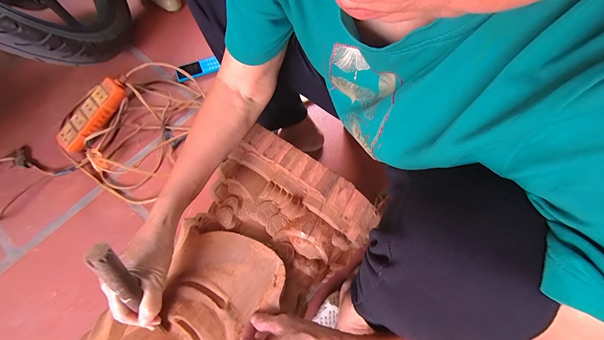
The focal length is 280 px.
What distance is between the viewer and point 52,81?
0.78 meters

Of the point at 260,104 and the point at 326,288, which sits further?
the point at 326,288

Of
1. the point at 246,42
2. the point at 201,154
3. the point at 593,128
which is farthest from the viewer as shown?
the point at 201,154

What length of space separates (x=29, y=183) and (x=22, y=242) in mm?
131

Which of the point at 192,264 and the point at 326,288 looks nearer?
the point at 192,264

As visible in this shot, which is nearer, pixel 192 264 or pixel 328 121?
pixel 192 264

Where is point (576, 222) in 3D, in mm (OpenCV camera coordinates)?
(124, 24, 125)

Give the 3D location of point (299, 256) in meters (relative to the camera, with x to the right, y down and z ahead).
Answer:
(-0.004, 0.131, 0.421)

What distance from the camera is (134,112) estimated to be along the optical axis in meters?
0.72

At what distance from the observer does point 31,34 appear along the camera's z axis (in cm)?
54.1

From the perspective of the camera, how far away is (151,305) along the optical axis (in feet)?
1.07

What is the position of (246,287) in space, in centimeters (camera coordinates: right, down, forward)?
(-7.9, 16.5, 39.3)

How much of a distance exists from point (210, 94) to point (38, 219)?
1.794 ft

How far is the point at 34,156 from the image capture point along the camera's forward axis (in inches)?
25.97

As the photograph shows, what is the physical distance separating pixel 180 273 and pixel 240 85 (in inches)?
11.33

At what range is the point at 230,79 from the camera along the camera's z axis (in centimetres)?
37.0

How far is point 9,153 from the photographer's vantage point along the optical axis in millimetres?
662

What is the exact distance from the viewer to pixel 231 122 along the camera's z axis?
15.22 inches

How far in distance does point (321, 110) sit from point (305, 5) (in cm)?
49.5

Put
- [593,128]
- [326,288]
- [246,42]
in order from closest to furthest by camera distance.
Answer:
[593,128] → [246,42] → [326,288]

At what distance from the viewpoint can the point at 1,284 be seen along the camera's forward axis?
0.55m

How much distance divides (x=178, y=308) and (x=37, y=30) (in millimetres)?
609

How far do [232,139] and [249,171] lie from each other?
0.08 m
